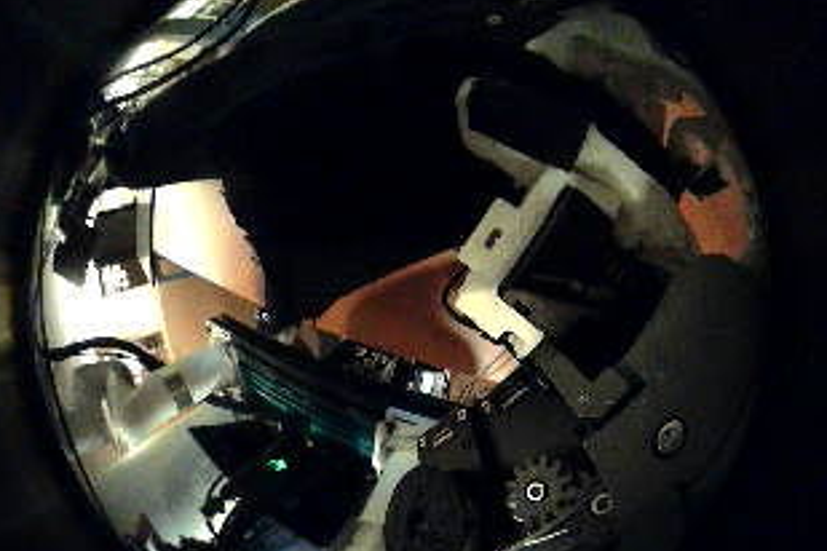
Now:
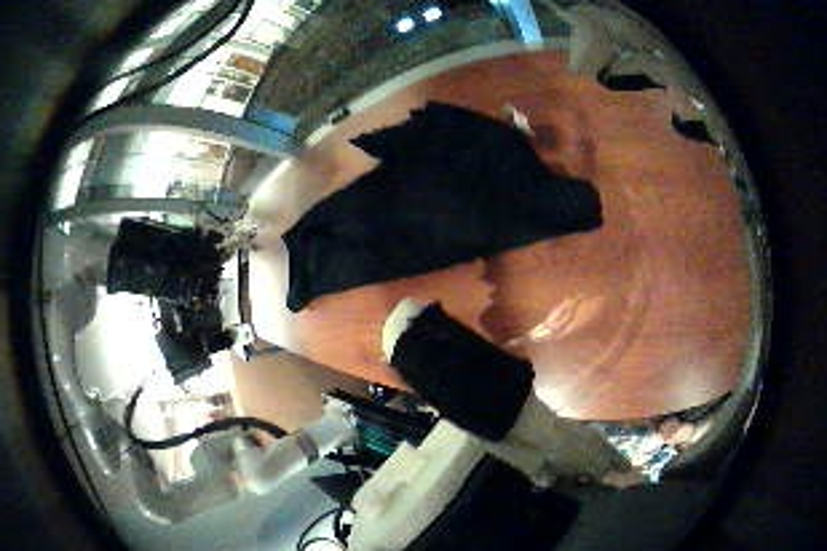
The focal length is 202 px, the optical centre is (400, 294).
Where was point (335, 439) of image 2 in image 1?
[214, 380]
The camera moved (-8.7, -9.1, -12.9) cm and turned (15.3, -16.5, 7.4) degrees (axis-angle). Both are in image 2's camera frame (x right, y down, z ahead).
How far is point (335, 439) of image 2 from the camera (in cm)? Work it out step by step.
Match in image 1: (214, 380)
Lens distortion: too large to triangulate
Depth by eye ≈ 45.1 cm
